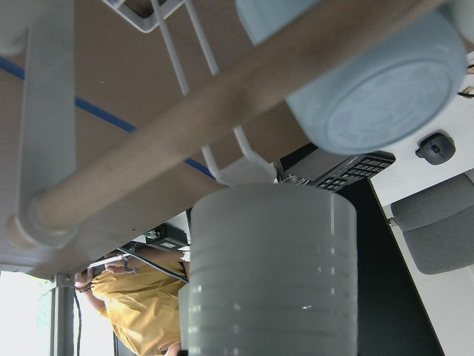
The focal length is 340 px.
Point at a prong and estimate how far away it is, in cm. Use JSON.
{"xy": [244, 167], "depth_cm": 13.9}
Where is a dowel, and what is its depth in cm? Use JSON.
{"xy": [221, 110], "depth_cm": 7.8}
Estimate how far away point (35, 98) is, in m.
0.13
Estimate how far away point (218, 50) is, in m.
0.28
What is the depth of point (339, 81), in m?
0.11
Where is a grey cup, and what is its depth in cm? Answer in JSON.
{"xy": [266, 274], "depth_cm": 10.4}
